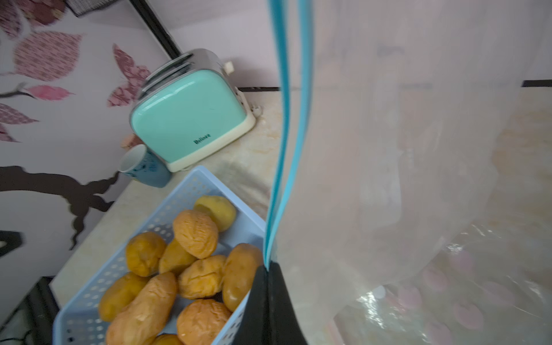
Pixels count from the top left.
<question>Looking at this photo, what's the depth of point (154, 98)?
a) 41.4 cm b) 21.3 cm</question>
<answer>a)</answer>
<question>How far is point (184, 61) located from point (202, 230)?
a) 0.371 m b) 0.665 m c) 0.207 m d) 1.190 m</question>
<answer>a)</answer>
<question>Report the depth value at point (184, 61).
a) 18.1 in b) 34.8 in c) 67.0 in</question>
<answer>a)</answer>
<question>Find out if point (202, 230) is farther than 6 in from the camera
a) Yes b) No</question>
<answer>a)</answer>
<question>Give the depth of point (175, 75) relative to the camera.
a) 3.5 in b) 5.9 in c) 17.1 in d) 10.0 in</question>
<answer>c)</answer>
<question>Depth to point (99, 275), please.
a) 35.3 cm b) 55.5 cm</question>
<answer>a)</answer>
